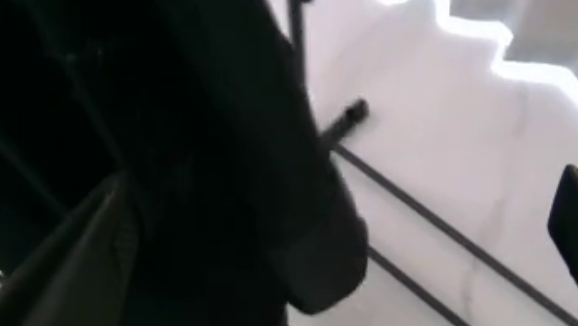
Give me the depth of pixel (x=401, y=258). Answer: 1.03 m from the camera.
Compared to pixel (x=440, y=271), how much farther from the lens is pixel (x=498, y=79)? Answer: That's about 0.21 m.
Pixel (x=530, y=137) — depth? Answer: I'd estimate 1.15 m.
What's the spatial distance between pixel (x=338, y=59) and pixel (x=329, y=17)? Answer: ~0.13 m
